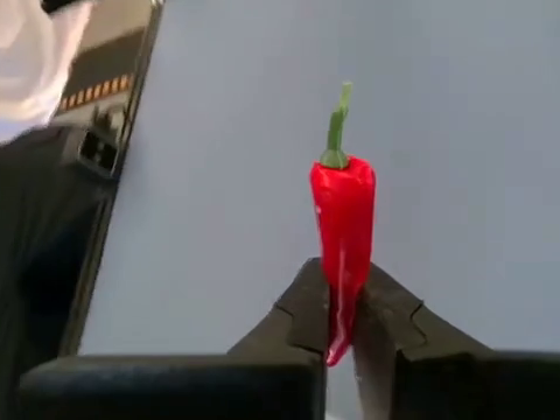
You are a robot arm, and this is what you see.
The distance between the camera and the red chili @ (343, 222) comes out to 8.8 centimetres.
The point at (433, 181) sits 28.6 centimetres from the camera.
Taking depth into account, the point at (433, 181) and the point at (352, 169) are 22.1 centimetres apart.
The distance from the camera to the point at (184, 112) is 45.4 centimetres.
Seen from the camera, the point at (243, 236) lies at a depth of 33.8 centimetres.
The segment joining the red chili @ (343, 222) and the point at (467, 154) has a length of 23.9 centimetres.
